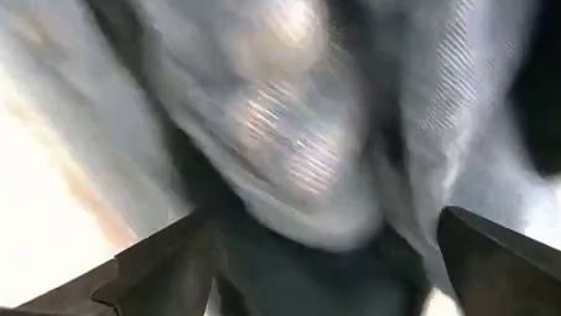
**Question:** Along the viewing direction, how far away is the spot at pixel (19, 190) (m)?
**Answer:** Its depth is about 0.168 m.

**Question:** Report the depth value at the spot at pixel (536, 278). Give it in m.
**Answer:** Maybe 0.068 m.

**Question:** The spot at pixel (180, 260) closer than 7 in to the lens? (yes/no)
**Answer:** Yes.

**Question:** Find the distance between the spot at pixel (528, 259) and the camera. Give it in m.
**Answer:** It's about 0.071 m away.

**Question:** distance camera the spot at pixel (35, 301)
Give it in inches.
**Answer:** It's about 2.4 in away.

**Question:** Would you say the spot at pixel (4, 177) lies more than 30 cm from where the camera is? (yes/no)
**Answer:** No.

